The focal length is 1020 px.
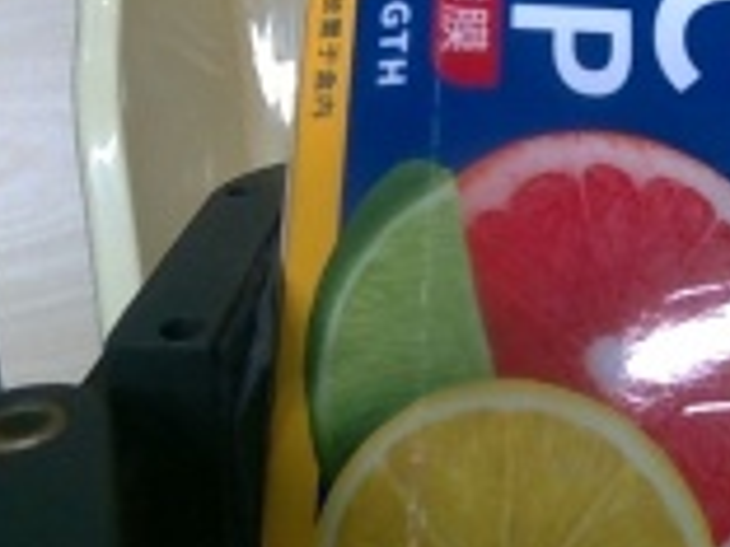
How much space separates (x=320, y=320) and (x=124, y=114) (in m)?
0.149

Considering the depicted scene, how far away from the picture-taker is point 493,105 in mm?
85

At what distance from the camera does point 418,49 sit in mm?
87

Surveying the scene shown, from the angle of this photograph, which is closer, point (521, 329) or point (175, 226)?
point (521, 329)

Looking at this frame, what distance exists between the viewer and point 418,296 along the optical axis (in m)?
0.083

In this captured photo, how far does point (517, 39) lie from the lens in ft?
0.284

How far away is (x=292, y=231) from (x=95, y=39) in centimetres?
15.4

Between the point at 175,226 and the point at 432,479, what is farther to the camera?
the point at 175,226

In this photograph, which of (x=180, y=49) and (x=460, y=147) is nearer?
(x=460, y=147)

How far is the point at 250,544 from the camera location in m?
0.082

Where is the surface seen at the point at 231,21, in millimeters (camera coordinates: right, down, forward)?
(-47, -90, 361)

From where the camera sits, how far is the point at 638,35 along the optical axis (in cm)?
8.6

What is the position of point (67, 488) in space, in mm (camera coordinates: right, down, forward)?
(-18, 13, 66)

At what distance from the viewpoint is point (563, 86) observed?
0.085 m

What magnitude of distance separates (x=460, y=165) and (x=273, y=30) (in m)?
0.297

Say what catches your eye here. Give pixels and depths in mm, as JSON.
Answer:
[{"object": "glossy cardboard wrap box", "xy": [610, 310], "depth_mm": 82}]

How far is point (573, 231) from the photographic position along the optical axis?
83mm

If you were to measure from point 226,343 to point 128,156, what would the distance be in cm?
15.3
